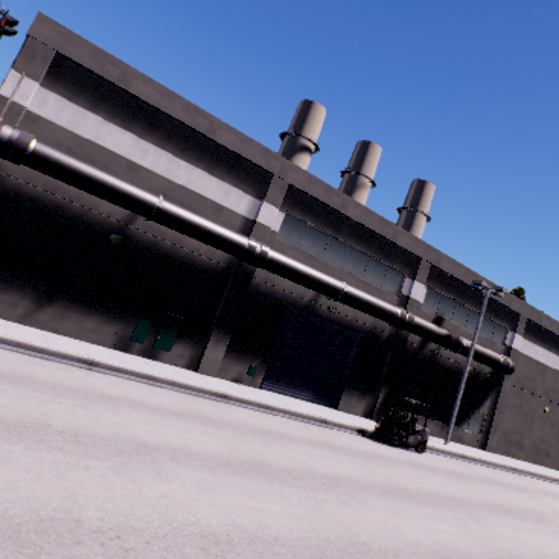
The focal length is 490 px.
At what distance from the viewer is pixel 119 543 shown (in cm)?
638

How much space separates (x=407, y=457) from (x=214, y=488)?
13.5m

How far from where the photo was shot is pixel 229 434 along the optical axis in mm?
13981

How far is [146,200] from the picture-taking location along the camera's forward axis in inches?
779

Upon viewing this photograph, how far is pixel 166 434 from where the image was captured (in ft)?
39.1

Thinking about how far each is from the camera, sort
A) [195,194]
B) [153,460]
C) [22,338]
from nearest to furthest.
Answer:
[153,460] < [22,338] < [195,194]

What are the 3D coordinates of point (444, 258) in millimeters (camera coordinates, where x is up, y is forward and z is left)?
(1378, 29763, -10478)

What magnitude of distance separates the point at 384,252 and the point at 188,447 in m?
19.0

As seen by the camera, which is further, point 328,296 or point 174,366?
point 328,296

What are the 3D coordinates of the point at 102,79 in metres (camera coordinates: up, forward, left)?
(8.07, 20.03, 6.98)

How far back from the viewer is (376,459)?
17.8 meters

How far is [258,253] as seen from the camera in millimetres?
22229

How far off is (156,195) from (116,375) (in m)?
7.30

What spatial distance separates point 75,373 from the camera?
15310mm

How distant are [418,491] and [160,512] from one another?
9.74 meters

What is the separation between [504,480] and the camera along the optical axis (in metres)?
23.7

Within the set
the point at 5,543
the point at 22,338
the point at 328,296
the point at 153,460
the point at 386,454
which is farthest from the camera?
the point at 328,296

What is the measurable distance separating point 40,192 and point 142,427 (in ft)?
38.2

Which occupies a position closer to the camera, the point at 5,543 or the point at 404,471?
the point at 5,543

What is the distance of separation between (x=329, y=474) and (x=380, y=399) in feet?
51.2

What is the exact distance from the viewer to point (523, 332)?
34.4 metres

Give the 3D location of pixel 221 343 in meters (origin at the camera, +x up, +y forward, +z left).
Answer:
(-2.87, 23.12, 2.52)

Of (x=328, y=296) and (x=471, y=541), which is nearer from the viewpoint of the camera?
(x=471, y=541)
